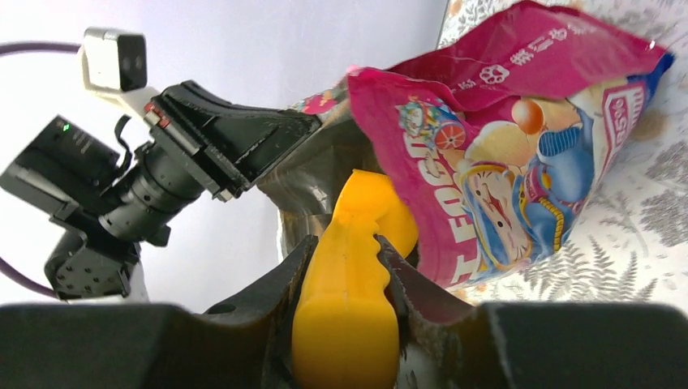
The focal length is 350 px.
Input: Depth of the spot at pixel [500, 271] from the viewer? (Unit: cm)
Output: Roughly 22.8 centimetres
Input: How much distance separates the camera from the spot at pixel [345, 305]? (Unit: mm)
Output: Roughly 76 millimetres
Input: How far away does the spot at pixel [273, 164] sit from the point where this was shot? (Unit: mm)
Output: Roughly 300 millimetres
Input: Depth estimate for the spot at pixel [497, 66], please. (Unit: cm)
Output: Roughly 28.1 centimetres
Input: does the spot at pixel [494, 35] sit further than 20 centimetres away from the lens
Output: Yes
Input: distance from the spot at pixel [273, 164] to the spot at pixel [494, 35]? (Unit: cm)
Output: Roughly 22.2 centimetres
